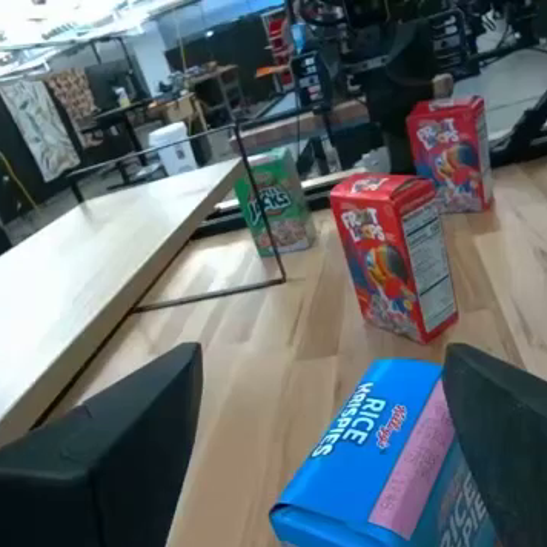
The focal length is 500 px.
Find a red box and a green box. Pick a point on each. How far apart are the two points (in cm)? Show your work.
Red box: pixel (384, 205), depth ≈ 34.2 cm
Green box: pixel (272, 166), depth ≈ 58.5 cm
Difference across the image ≈ 11.6 cm
Depth difference = 58.5 - 34.2 = 24.3 cm
Distance = sqrt(difference across the image^2 + depth difference^2) = sqrt(11.6^2 + 24.3^2) = 26.9 cm
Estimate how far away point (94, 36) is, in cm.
430.0
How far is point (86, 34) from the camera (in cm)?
429.5
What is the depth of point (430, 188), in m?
0.351
